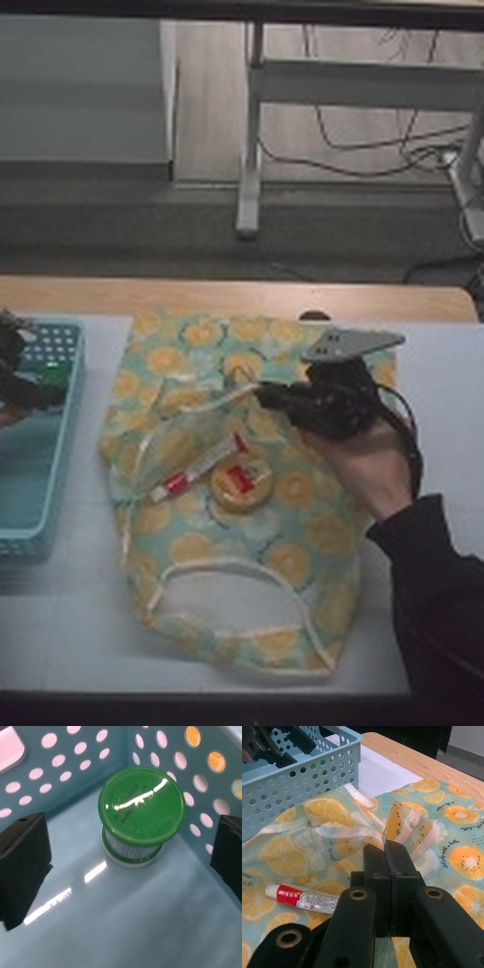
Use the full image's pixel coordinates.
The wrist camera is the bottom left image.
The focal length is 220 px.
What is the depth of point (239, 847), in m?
0.078
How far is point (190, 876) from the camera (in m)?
0.144
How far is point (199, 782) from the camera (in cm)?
10.5
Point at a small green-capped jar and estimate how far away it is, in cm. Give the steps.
Position in the image: (140, 814)
Endpoints: (105, 784), (167, 839)
Apparent size = sqrt((167 - 105)^2 + (839 - 784)^2) = 83 px
Physical size: about 3.9 cm
Distance = focal length * physical size / apparent size = 220 * 3.9 / 83 = 10.3 cm
